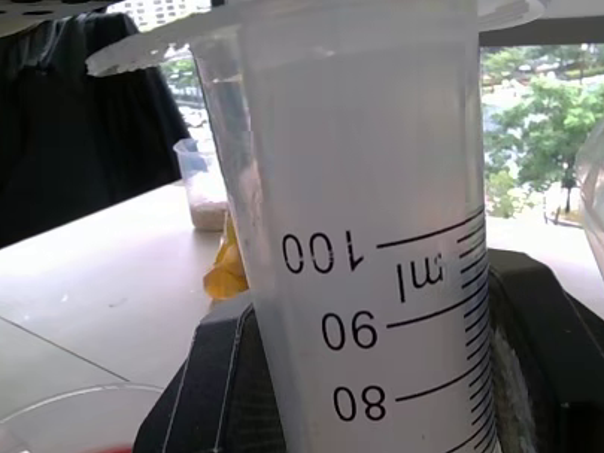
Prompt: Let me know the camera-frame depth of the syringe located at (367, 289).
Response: 70 millimeters

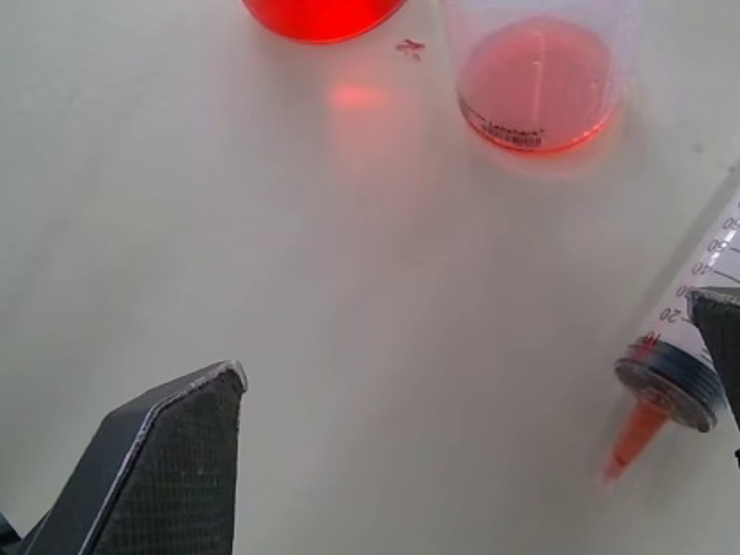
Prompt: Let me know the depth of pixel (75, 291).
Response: 279 millimeters

